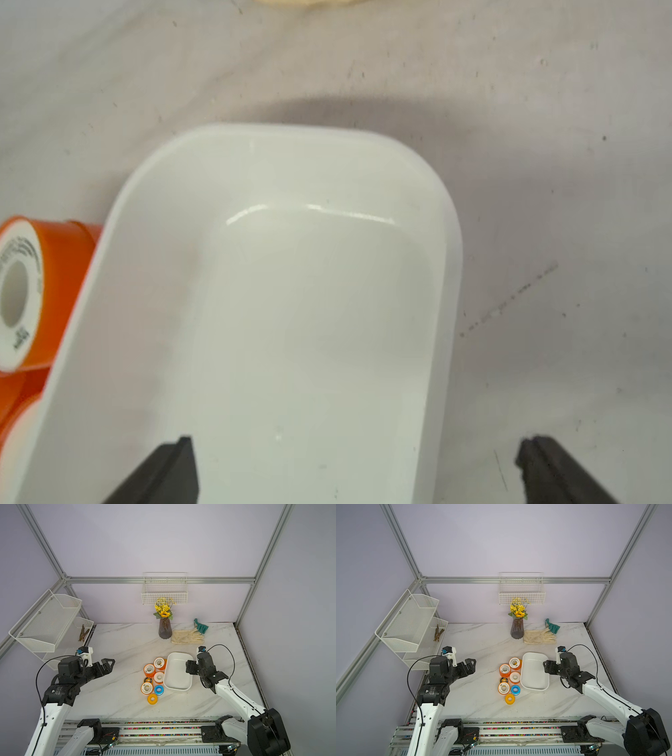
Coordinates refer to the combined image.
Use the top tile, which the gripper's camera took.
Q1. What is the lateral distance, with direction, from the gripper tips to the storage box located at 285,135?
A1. left by 2.9 centimeters

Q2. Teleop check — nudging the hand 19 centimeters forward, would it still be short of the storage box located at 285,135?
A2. no

